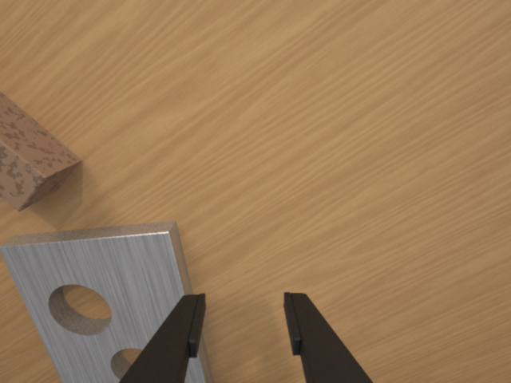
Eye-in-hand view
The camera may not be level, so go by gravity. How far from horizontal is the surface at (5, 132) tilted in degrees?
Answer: around 90°
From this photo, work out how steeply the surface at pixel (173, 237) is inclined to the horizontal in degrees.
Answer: around 88°
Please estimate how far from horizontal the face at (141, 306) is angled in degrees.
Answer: around 0°
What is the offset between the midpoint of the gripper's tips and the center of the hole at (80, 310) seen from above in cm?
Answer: around 14.5 cm
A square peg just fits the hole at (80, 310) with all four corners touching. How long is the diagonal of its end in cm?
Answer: around 4.4 cm
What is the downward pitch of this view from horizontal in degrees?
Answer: around 69°
